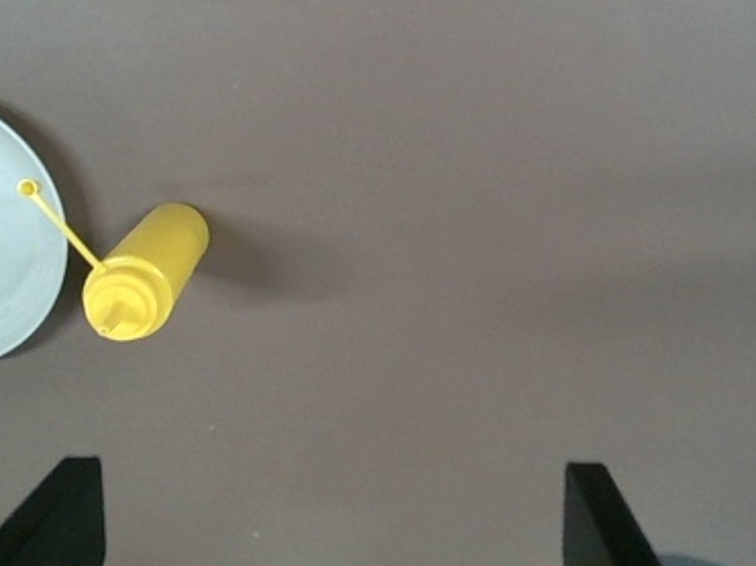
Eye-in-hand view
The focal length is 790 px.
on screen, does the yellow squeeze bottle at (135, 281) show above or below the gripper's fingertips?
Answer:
above
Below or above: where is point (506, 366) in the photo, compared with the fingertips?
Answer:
above
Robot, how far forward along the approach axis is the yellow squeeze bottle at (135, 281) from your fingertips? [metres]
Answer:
0.251
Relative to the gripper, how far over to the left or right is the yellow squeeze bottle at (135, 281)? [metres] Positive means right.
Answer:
-0.122
